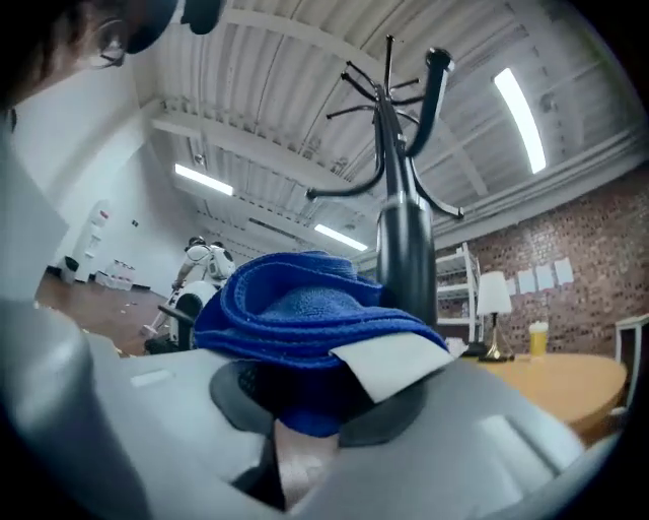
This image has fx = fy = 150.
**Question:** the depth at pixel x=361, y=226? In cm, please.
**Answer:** 315 centimetres

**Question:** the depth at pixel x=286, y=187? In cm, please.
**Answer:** 255 centimetres

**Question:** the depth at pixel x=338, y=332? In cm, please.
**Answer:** 7 centimetres

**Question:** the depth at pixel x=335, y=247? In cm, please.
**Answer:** 400 centimetres

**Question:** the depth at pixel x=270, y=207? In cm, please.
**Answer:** 323 centimetres

